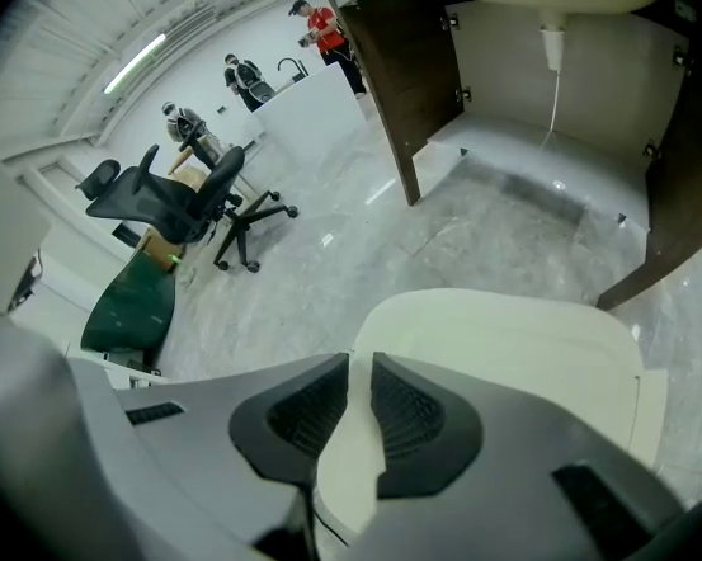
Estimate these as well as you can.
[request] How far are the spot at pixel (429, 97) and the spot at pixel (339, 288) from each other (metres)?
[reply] My estimate is 0.756 m.
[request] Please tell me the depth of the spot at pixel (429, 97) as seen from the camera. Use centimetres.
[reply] Estimated at 43.0 cm.
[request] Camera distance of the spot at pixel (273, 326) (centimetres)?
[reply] I'd estimate 79.5 cm.
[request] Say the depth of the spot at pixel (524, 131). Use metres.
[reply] 0.372 m or so.
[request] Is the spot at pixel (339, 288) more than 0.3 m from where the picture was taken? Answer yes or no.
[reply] yes
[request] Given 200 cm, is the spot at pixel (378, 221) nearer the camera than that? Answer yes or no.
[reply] yes
